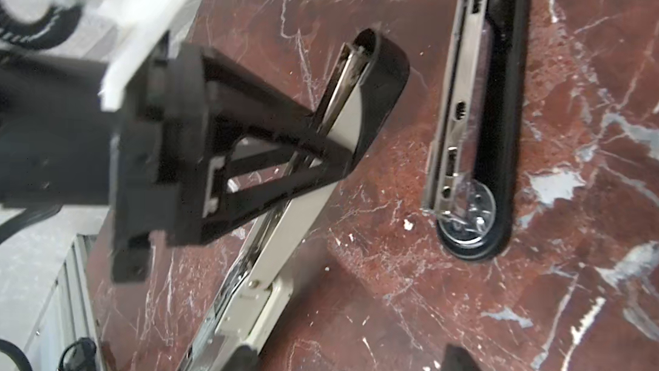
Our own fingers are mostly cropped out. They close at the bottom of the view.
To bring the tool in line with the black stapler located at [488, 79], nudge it right.
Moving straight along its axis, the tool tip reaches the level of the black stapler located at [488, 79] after 0.137m.
